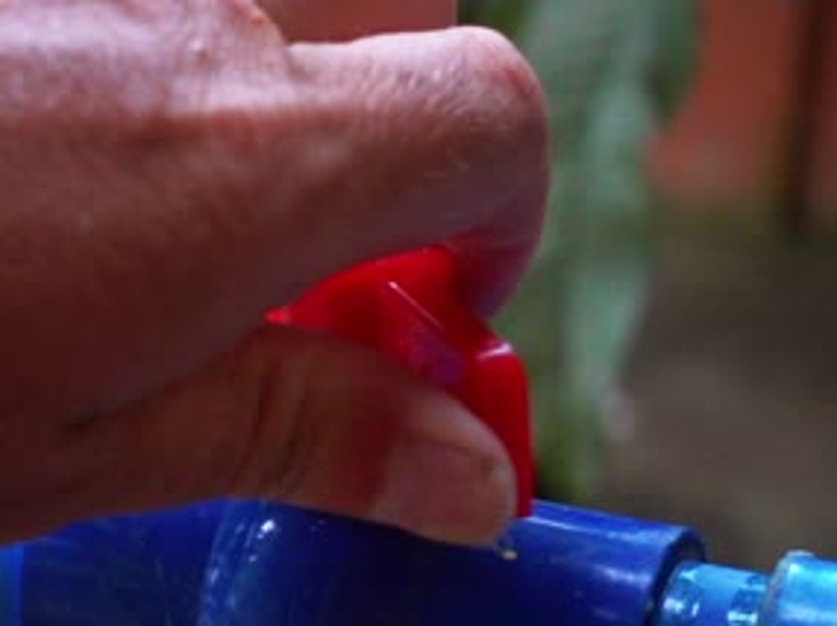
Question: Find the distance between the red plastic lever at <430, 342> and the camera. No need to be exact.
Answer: about 30 centimeters

